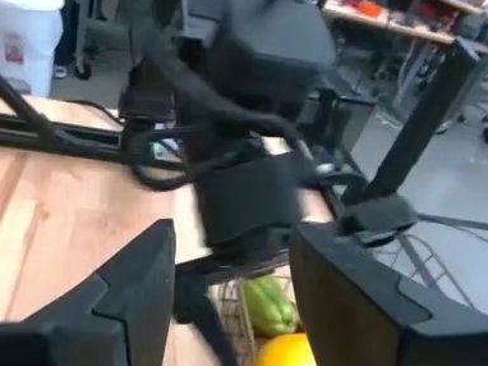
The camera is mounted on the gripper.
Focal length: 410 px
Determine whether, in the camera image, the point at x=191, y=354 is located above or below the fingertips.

In the camera image, the point at x=191, y=354 is below the fingertips.

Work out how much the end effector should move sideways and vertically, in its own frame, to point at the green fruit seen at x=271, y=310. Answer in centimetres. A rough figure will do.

Go 7 cm right and 25 cm down.

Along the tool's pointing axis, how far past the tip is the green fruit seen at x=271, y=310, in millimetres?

The green fruit seen at x=271, y=310 is 274 mm ahead.

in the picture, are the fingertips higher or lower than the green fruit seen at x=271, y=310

The fingertips are higher in the picture.

